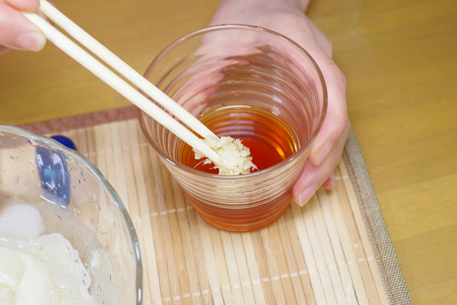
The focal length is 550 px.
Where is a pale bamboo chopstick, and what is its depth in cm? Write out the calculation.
Pixel: (121, 86)
Opposite edges: (22, 13), (221, 164)
Span in the image = √((221 − 22)² + (164 − 13)²) = 250 px
Actual span ≈ 10.8 cm
Distance from the camera = focal length × actual span / span in the image = 550 × 10.8 / 250 = 23.8 cm
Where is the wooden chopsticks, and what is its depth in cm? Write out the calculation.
Pixel: (118, 81)
Opposite edges: (22, 12), (219, 162)
Span in the image = √((219 − 22)² + (162 − 12)²) = 248 px
Actual span ≈ 10.9 cm
Distance from the camera = focal length × actual span / span in the image = 550 × 10.9 / 248 = 24.2 cm
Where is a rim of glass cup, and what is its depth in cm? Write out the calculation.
Pixel: (245, 28)
Opposite edges: (145, 73), (324, 115)
Span in the image = √((324 − 145)² + (115 − 73)²) = 184 px
Actual span ≈ 8.6 cm
Distance from the camera = focal length × actual span / span in the image = 550 × 8.6 / 184 = 25.7 cm
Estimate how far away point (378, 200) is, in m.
0.326
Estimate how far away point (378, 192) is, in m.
0.329
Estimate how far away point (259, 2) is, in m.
0.352
